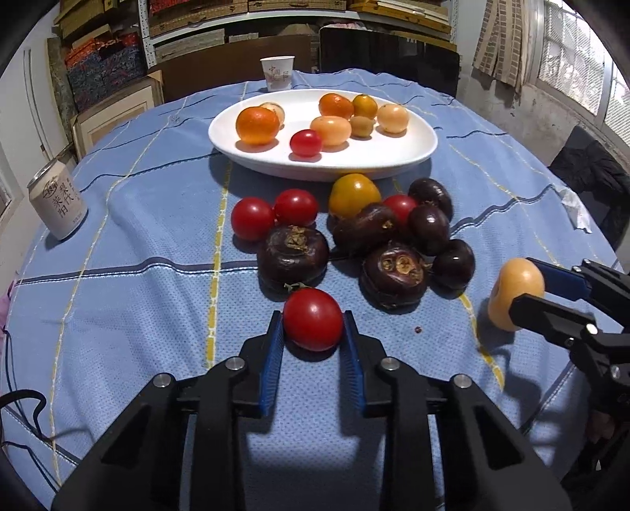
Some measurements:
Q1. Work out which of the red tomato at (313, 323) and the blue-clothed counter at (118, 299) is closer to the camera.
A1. red tomato

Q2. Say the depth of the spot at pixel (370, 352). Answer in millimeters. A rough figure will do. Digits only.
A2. 88

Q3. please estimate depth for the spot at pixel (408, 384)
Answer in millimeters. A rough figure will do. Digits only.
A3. 66

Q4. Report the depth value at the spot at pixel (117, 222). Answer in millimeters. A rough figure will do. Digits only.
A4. 186

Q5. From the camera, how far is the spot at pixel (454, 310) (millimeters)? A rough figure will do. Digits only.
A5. 131

